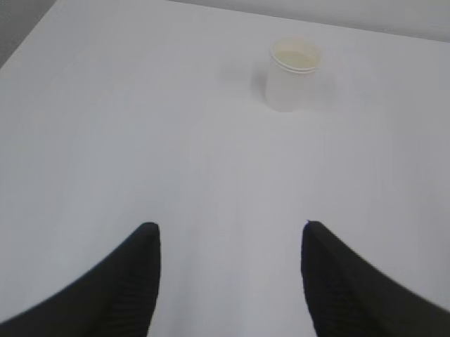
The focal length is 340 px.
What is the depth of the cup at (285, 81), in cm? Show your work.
True size ~ 10.5 cm
Edge pixels: (275, 110), (301, 39)
Size in pixels = sqrt((301 - 275)**2 + (110 - 39)**2) = 76 px
Distance from the camera = focal length * true size / size in pixels = 340 * 10.5 / 76 = 47.0 cm
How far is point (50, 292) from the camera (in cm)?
33.5
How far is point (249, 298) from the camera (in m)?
0.352
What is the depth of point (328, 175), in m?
0.460
